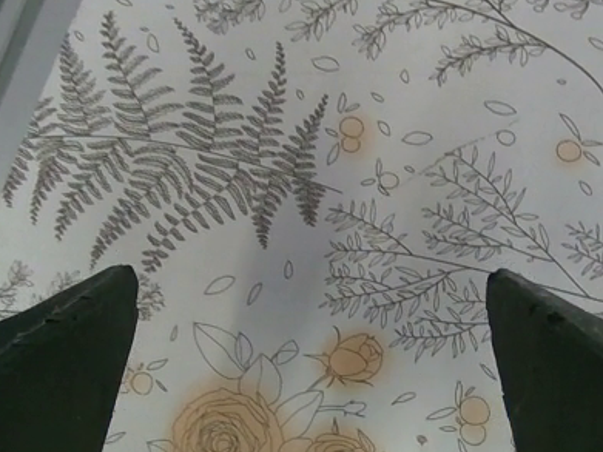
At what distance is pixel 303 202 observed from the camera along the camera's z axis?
223 millimetres

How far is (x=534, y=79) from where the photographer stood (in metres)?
0.22

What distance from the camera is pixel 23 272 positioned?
0.23 metres

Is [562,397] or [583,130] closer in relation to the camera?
[562,397]

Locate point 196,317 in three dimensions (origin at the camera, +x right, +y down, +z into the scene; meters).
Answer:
(-0.038, 0.033, 0.224)

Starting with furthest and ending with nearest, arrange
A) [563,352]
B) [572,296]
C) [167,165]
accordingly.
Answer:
[167,165] → [572,296] → [563,352]

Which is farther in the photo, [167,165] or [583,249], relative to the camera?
[167,165]

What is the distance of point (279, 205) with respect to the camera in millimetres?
224

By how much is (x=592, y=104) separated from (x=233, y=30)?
137 millimetres

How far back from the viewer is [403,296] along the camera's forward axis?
0.704ft

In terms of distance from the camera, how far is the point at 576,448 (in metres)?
0.10

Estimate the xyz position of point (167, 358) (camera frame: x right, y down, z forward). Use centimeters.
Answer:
(-4.9, 4.9, 22.4)

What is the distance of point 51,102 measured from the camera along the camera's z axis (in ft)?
0.79

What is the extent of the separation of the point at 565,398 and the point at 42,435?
89 millimetres

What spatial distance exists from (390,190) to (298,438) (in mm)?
94

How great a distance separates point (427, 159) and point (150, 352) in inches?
4.90

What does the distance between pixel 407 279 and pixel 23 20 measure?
19.5 centimetres

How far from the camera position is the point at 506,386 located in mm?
134

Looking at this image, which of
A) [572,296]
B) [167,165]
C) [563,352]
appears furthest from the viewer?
[167,165]

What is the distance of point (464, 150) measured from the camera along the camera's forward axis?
0.712ft

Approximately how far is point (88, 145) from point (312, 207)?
9.2cm

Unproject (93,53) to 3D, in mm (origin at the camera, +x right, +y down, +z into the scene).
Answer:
(-84, -70, 241)

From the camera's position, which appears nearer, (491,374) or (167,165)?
(491,374)
